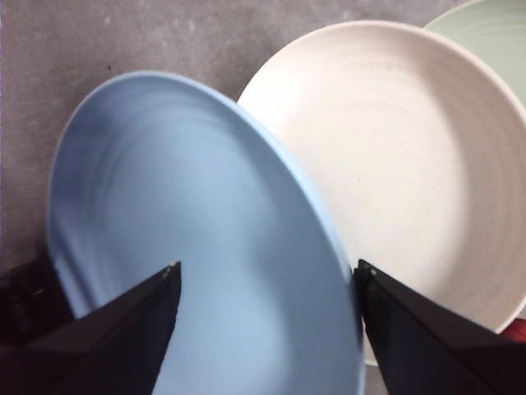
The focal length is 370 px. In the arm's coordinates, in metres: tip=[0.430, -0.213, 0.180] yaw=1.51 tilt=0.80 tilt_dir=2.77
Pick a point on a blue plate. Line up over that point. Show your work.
Blue plate: pixel (206, 248)
Going straight down, the gripper lands at: (235, 295)
Gap right in the picture: about -0.014 m
Gap up in the picture: about 0.023 m
Picture right, in the arm's axes = (cos(yaw), sin(yaw)) = (cos(1.51), sin(1.51)) = (0.061, 0.998)
Picture up, in the arm's axes = (-sin(yaw), cos(yaw)) = (-0.998, 0.061)
Move = gap right * picture right + gap up * picture up = -0.014 * (0.061, 0.998) + 0.023 * (-0.998, 0.061) = (-0.024, -0.013) m
Goal = tip + move = (0.430, -0.213) + (-0.024, -0.013) = (0.406, -0.226) m
Distance to move = sqrt((-0.024)^2 + (-0.013)^2) = 0.027 m
Lined up to begin with (within 0.02 m)? 0.027 >= 0.02, so no
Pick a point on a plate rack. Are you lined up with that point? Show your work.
Plate rack: pixel (25, 300)
Going straight down, the gripper lands at: (235, 295)
Gap right in the picture: about -0.112 m
Gap up in the picture: about 0.004 m
Picture right, in the arm's axes = (cos(yaw), sin(yaw)) = (cos(1.51), sin(1.51)) = (0.061, 0.998)
Picture up, in the arm's axes = (-sin(yaw), cos(yaw)) = (-0.998, 0.061)
Move = gap right * picture right + gap up * picture up = -0.112 * (0.061, 0.998) + 0.004 * (-0.998, 0.061) = (-0.011, -0.112) m
Goal = tip + move = (0.430, -0.213) + (-0.011, -0.112) = (0.419, -0.325) m
Distance to move = sqrt((-0.011)^2 + (-0.112)^2) = 0.113 m
Lined up (within 0.02 m)? 0.113 >= 0.02, so no
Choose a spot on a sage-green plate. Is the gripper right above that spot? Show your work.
Sage-green plate: pixel (485, 37)
Going straight down, the gripper lands at: (235, 295)
Gap right in the picture: about 0.190 m
Gap up in the picture: about 0.203 m
Picture right, in the arm's axes = (cos(yaw), sin(yaw)) = (cos(1.51), sin(1.51)) = (0.061, 0.998)
Picture up, in the arm's axes = (-sin(yaw), cos(yaw)) = (-0.998, 0.061)
Move = gap right * picture right + gap up * picture up = 0.190 * (0.061, 0.998) + 0.203 * (-0.998, 0.061) = (-0.191, 0.202) m
Goal = tip + move = (0.430, -0.213) + (-0.191, 0.202) = (0.239, -0.011) m
Distance to move = sqrt((-0.191)^2 + 0.202^2) = 0.278 m
Lined up (within 0.02 m)? 0.278 >= 0.02, so no
